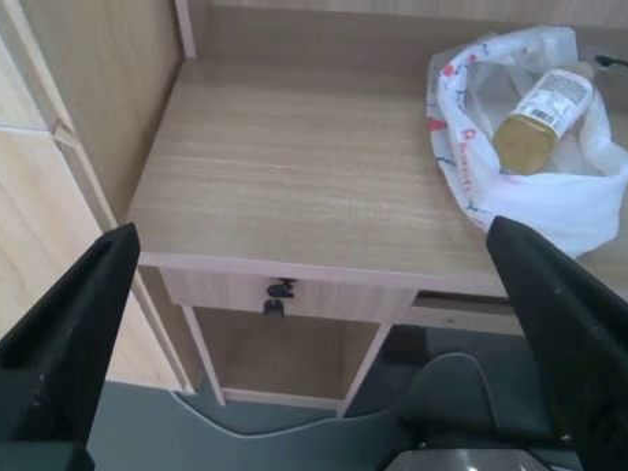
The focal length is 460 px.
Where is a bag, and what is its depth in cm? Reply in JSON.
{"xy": [563, 200], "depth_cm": 40.1}
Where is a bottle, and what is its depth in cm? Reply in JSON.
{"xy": [547, 111], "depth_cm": 49.3}
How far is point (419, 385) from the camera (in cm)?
110.3
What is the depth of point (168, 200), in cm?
49.4
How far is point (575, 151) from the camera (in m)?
0.534
